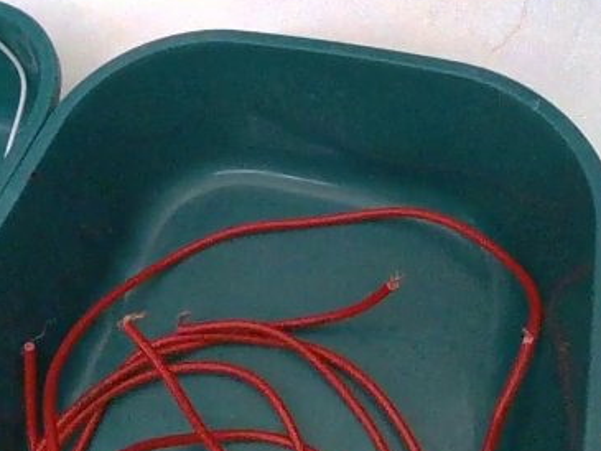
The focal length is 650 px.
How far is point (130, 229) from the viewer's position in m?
0.237

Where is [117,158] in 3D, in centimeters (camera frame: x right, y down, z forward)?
(-6.3, -2.3, 22.1)

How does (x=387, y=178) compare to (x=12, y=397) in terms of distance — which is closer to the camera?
(x=12, y=397)

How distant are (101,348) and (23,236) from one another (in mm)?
54

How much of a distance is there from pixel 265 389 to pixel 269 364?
1.1 cm

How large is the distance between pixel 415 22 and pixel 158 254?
15.4cm

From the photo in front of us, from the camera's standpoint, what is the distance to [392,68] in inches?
7.65

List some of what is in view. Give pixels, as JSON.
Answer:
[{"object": "red cables", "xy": [252, 371]}]

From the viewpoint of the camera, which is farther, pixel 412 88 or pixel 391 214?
pixel 391 214

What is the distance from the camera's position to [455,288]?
222 mm

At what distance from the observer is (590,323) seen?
0.501 feet

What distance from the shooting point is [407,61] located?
0.193 m

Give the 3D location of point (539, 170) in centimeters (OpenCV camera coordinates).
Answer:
(6.9, -1.6, 19.0)

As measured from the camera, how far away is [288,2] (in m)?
0.303

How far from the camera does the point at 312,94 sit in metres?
0.213

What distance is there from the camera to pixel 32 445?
0.201 m

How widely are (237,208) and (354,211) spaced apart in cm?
4.4

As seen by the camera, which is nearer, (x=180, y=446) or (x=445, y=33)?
(x=180, y=446)
